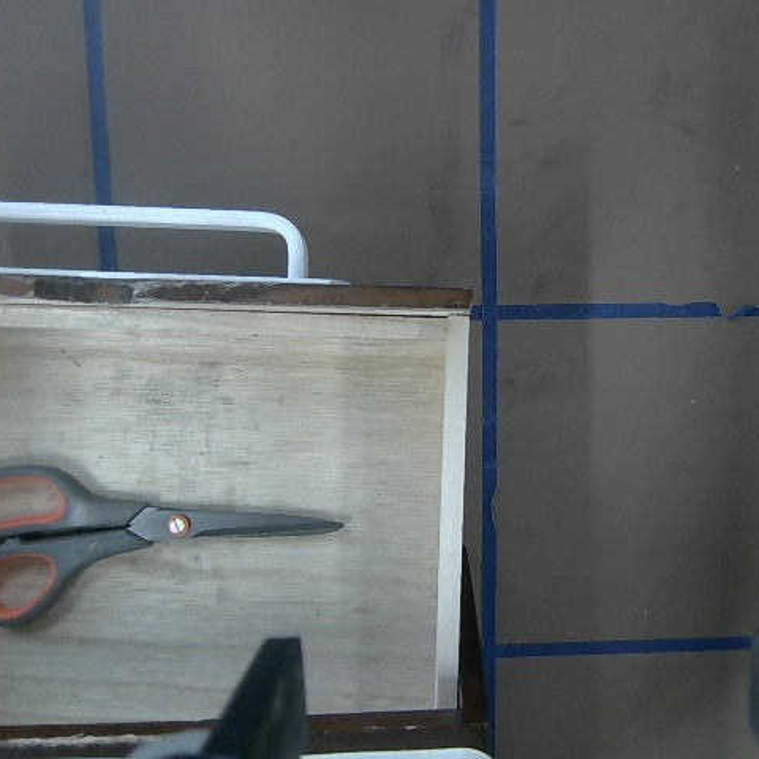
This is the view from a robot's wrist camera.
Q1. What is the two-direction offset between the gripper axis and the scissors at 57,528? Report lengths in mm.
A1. Left: 215 mm, then down: 34 mm.

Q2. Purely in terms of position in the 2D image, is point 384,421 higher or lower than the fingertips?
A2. Higher.

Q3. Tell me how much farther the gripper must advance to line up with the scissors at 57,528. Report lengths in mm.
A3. 199 mm.

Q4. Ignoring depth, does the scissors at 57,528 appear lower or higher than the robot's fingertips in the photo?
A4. Higher.

